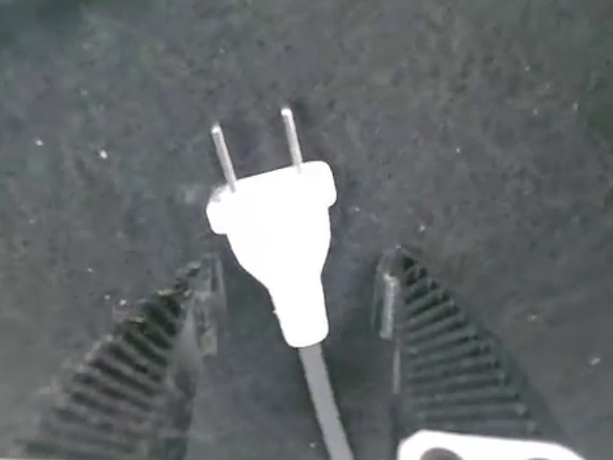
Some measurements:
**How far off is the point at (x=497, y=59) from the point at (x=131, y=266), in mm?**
83mm

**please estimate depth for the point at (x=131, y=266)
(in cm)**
12.3cm

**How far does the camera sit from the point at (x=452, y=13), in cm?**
10.7cm

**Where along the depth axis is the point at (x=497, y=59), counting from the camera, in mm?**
112mm

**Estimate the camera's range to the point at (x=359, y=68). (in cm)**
11.0cm

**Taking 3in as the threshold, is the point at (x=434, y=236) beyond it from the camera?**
yes

